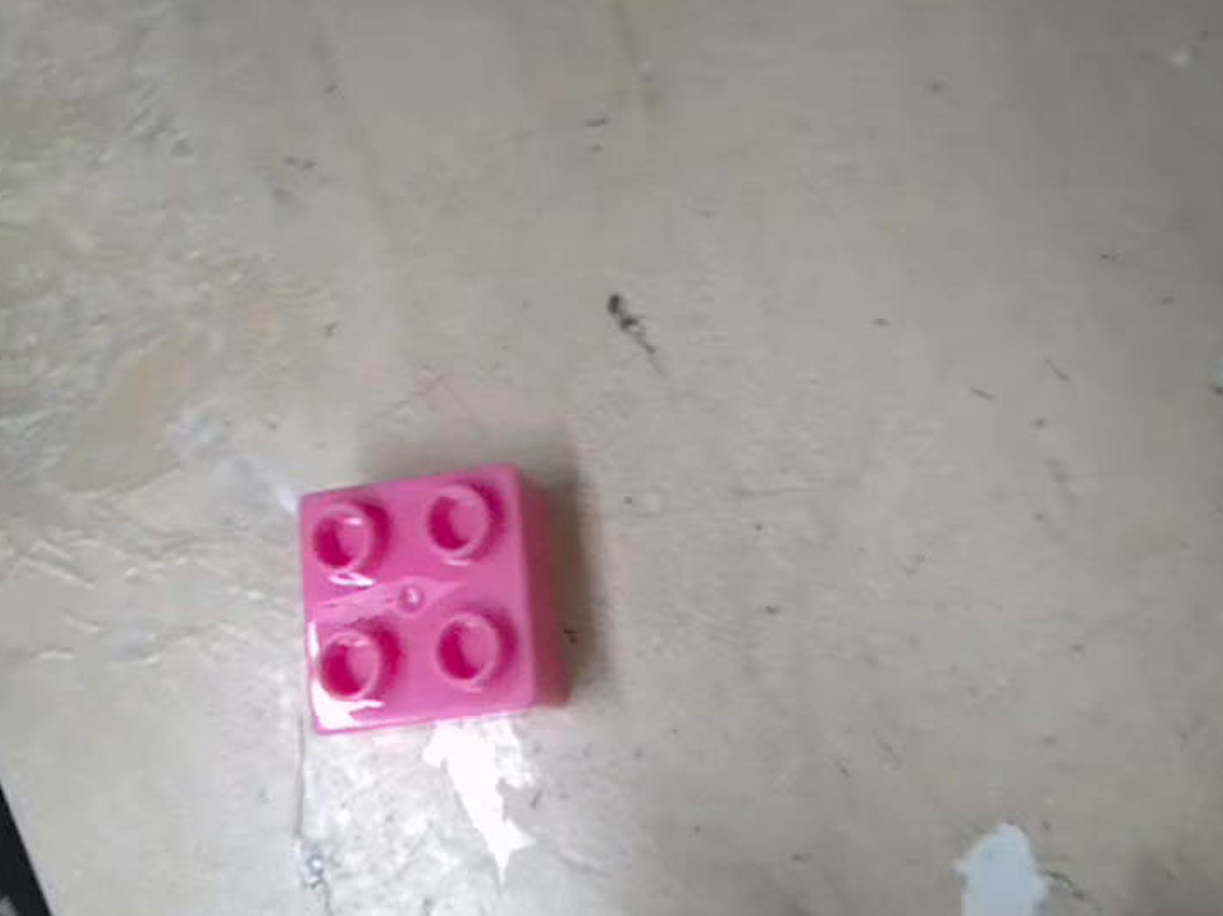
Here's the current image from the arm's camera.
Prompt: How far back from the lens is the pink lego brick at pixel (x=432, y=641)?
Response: roughly 15.3 centimetres

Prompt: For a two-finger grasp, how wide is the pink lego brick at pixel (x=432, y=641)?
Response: roughly 3.3 centimetres

